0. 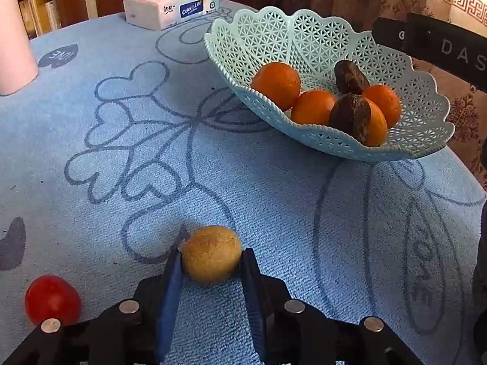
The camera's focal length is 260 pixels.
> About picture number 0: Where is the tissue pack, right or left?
Left.
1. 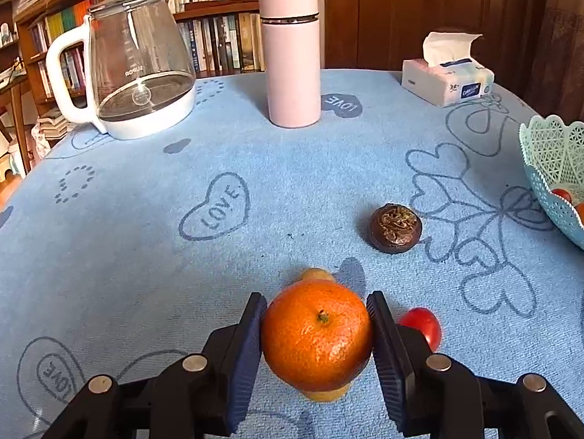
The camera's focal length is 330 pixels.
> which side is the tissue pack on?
Right.
